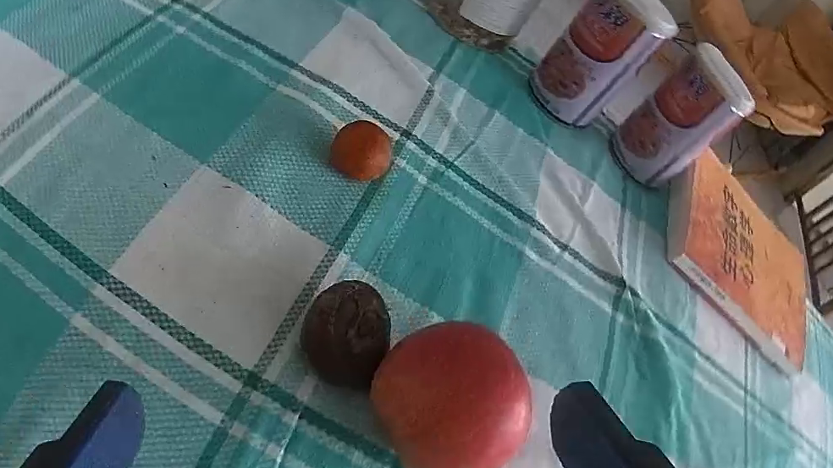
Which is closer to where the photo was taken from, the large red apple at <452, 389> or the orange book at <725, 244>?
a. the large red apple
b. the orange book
a. the large red apple
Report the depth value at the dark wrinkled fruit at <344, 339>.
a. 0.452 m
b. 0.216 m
b. 0.216 m
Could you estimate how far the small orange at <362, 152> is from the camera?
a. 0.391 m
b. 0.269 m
b. 0.269 m
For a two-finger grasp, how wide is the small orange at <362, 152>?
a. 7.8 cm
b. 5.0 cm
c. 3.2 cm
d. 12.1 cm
c. 3.2 cm
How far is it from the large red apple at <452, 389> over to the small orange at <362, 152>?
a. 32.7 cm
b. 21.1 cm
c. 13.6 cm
c. 13.6 cm
